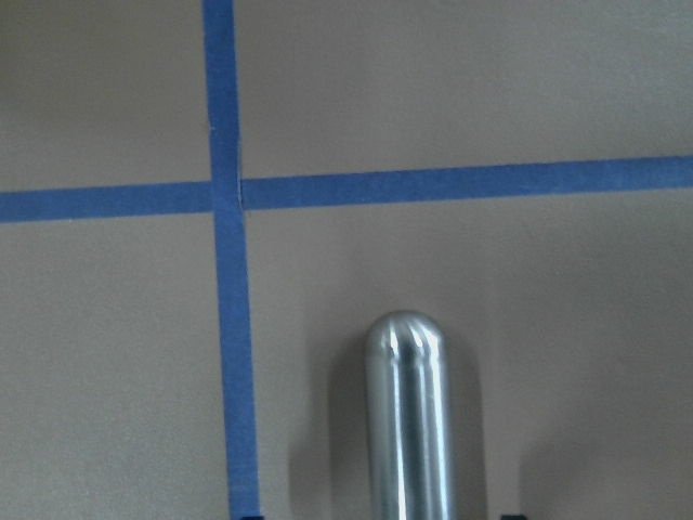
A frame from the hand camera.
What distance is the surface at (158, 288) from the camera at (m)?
0.160 m

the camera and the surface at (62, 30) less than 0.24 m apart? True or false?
True

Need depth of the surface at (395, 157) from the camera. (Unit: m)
0.157 m

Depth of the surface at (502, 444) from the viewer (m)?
0.157 m

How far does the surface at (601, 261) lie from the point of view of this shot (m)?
0.155 m

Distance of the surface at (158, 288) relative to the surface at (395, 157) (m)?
0.086 m

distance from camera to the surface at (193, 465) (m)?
0.161 m

